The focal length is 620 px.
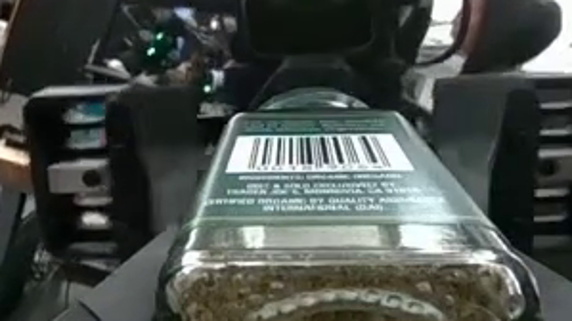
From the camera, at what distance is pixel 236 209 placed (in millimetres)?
79

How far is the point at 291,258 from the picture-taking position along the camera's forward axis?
67 mm

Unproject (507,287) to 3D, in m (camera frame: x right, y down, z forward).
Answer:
(0.024, 0.014, 0.069)

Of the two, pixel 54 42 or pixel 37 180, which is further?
pixel 54 42

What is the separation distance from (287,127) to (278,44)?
0.088 m

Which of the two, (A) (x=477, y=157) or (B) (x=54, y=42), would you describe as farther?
(B) (x=54, y=42)

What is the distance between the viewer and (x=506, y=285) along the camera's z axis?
0.069 metres

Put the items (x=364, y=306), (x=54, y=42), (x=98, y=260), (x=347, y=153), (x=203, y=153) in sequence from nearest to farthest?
1. (x=364, y=306)
2. (x=347, y=153)
3. (x=203, y=153)
4. (x=98, y=260)
5. (x=54, y=42)

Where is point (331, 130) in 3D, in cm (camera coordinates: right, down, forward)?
(0.8, -0.5, 11.2)

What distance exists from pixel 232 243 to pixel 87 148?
0.473 feet

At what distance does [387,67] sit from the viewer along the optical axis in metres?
0.198

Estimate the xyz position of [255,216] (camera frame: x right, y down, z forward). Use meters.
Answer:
(-0.004, 0.007, 0.077)

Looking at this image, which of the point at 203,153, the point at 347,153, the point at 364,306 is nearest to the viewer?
the point at 364,306

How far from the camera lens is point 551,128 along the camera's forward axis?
0.624 feet

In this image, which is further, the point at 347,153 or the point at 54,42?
the point at 54,42

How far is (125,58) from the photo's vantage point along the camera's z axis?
286.2cm

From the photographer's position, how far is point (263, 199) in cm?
8.2

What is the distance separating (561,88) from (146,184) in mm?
125

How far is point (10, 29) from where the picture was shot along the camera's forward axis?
462.0 centimetres

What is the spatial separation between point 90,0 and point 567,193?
15.908 feet

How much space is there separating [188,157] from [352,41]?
6.5 centimetres

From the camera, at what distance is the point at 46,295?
2.260 metres
